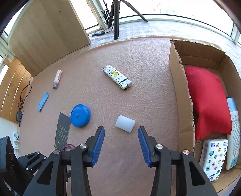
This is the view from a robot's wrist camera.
Q: 70 mm wide hole, the white cap at (125, 123) pass or not
(yes/no)
A: Yes.
